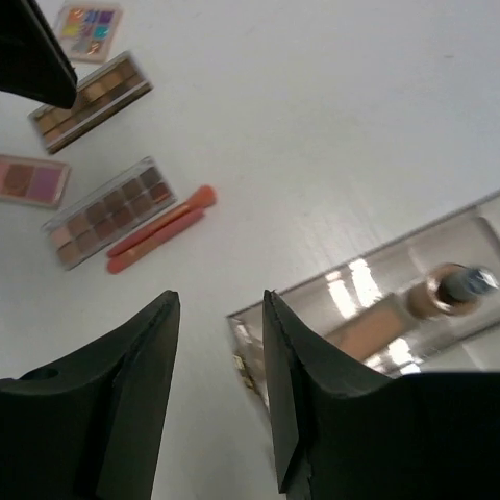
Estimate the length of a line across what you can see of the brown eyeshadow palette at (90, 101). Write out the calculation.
True size ~ 12.5 cm
Edge pixels: (40, 134), (139, 70)
Apparent size = sqrt((139 - 40)**2 + (134 - 70)**2) = 118 px
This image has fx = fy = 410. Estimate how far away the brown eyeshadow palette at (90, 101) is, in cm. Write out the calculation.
Depth = focal length * true size / apparent size = 410 * 12.5 / 118 = 43.4 cm
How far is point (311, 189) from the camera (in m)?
0.369
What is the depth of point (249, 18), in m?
0.425
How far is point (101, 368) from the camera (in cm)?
7.9
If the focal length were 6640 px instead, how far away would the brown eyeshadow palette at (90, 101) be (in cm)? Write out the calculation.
Depth = focal length * true size / apparent size = 6640 * 12.5 / 118 = 703.4 cm
